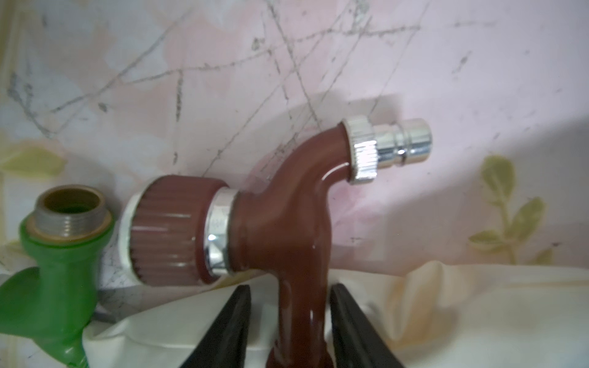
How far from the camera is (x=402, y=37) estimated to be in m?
0.076

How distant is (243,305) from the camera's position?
3.32 inches

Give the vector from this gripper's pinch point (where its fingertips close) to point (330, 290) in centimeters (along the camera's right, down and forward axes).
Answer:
(1.8, -0.2, 0.1)

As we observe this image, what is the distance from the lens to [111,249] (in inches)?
4.33

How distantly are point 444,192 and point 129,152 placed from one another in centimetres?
14.4

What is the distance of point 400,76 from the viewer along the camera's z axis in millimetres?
80

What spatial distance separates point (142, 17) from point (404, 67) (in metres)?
0.098

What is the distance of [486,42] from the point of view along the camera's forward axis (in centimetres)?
7.6

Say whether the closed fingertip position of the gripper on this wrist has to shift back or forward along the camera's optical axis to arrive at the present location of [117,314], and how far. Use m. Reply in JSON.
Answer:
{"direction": "forward", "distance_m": 0.031}

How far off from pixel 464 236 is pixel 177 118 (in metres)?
0.146

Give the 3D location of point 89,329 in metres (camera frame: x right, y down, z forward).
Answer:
(-0.106, 0.074, 0.109)

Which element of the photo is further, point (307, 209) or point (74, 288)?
point (74, 288)

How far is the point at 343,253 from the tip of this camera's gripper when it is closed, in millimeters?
34

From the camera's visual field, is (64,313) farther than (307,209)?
Yes

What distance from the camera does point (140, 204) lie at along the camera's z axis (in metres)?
0.070

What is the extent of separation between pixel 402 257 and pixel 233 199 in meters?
0.093

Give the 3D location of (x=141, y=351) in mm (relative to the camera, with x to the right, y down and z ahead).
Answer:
(-70, 76, 97)

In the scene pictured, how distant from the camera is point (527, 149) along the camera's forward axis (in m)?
0.090

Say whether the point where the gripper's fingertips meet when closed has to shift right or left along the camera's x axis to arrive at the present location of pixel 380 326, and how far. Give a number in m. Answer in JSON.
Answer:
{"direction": "right", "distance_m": 0.038}

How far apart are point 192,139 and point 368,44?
7.8 centimetres

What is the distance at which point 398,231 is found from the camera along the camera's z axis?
105 millimetres

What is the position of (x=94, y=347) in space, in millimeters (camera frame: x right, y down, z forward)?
(-99, 80, 104)

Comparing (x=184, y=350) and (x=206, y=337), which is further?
(x=184, y=350)

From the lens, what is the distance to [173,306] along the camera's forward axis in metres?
0.112

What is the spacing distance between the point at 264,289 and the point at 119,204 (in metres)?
0.081
